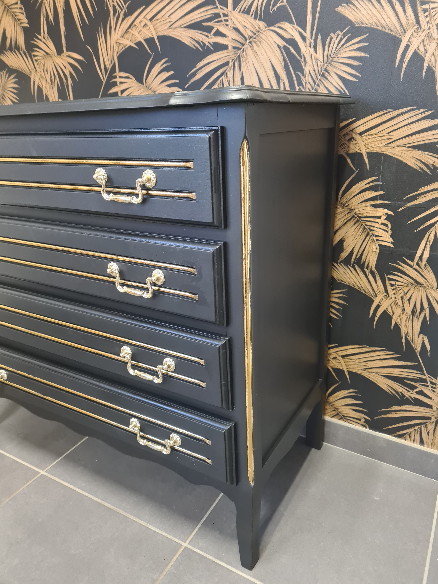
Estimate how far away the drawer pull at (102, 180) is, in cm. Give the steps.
Opposite edges: (93, 177), (156, 179)
True span: about 9.8 cm
Span in the image = sqrt((156 - 93)^2 + (179 - 177)^2) = 63 px
Focal length: about 440 px
Depth = focal length * true span / span in the image = 440 * 9.8 / 63 = 68.4 cm
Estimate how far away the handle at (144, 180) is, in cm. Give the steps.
Opposite edges: (93, 178), (156, 180)
True span: about 9.7 cm
Span in the image = sqrt((156 - 93)^2 + (180 - 178)^2) = 63 px
Depth = focal length * true span / span in the image = 440 * 9.7 / 63 = 67.7 cm
